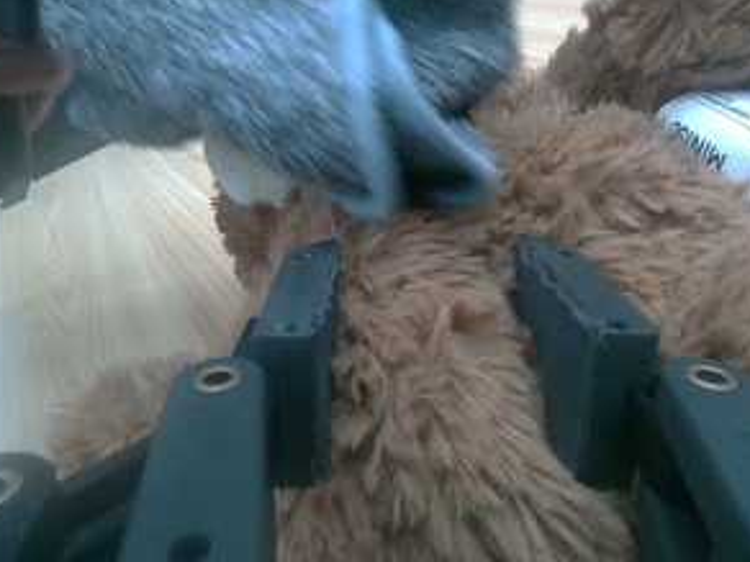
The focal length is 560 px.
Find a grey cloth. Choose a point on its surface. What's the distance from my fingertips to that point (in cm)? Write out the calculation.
Where the fingertips would meet: pixel (425, 286), depth ~ 11.2 cm
Grey cloth: pixel (327, 68), depth ~ 12.0 cm
Forward = object depth - fingertip depth = 12.0 - 11.2 = 0.8 cm
Right of the fingertips ~ -2.1 cm
Down from the fingertips ~ -4.6 cm
Total distance = sqrt(forward**2 + right**2 + down**2) = sqrt(0.8**2 + (-2.1)**2 + (-4.6)**2) = 5.1 cm
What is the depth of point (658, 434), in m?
0.067
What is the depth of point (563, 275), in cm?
8.6
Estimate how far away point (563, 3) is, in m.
0.454
